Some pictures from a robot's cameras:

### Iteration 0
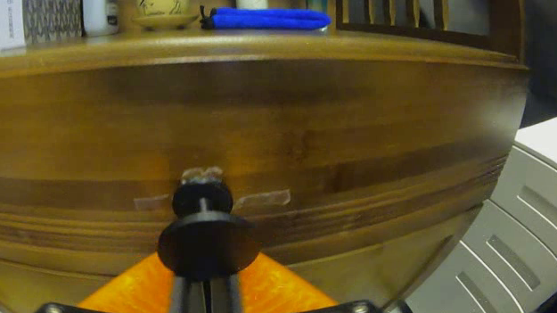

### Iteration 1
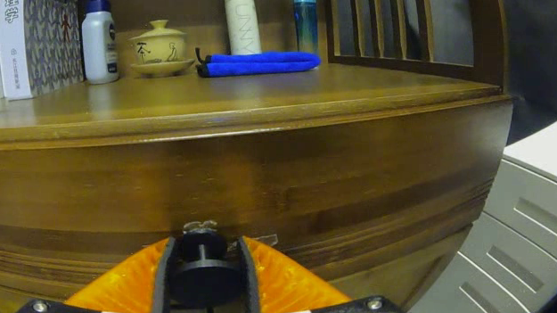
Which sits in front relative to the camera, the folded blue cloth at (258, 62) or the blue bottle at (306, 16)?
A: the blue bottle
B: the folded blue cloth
B
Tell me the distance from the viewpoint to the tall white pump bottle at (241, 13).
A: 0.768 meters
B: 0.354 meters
B
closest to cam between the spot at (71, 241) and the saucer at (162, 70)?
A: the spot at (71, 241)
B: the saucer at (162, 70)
A
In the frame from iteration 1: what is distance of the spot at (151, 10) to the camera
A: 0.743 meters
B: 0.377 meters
B
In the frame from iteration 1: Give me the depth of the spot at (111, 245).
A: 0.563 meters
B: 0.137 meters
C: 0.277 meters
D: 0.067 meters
B
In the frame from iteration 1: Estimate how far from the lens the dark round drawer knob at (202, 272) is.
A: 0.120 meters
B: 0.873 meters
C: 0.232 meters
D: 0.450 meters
A
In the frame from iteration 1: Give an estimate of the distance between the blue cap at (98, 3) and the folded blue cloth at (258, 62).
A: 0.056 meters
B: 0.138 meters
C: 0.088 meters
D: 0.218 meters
D
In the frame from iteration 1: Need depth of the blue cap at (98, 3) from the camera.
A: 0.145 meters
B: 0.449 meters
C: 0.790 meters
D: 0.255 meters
D
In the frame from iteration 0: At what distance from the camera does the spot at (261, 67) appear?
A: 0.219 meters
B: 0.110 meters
B
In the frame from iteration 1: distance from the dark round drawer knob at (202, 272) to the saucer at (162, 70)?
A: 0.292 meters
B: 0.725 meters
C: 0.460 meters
A
